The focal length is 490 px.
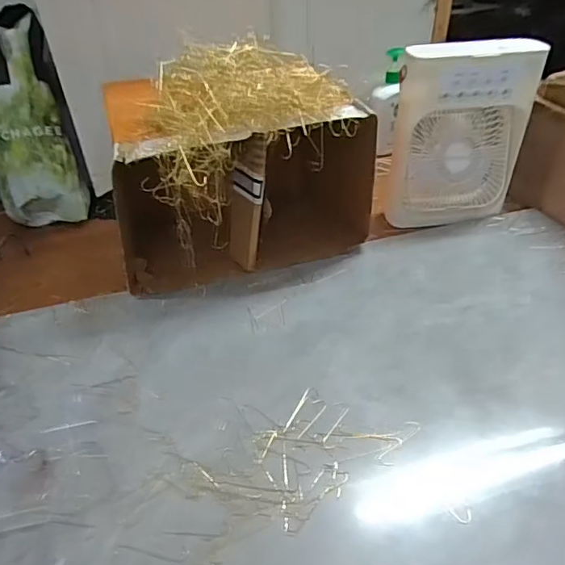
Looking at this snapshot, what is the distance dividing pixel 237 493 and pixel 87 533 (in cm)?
13.6

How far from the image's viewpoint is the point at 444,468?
456 millimetres

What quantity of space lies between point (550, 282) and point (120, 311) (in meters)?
0.585

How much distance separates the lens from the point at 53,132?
32.47 inches

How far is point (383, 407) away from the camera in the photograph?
1.690ft

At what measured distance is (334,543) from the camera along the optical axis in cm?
39.4

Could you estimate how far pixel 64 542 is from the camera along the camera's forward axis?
0.398 meters

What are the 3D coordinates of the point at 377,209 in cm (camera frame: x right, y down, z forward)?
(17.1, -12.5, 92.2)

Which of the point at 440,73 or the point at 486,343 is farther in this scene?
the point at 440,73

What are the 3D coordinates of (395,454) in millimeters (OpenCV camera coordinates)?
(112, 172, 469)

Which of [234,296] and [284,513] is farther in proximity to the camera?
[234,296]

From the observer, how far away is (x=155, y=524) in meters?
0.415

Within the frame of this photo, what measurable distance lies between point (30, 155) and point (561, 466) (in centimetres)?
83.8

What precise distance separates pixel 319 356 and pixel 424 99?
0.415m

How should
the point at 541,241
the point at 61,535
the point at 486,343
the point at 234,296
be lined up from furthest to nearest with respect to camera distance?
the point at 541,241
the point at 234,296
the point at 486,343
the point at 61,535

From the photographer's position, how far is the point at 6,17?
818mm

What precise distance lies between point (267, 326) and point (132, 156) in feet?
0.831

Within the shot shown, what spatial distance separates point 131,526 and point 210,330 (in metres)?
0.264

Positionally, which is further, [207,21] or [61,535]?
[207,21]

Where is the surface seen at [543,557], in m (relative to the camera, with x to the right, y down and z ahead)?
(0.216, 0.228, 0.383)

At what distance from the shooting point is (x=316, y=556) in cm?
38.6

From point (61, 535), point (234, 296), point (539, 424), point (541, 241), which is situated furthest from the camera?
point (541, 241)

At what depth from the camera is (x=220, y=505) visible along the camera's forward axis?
425 mm
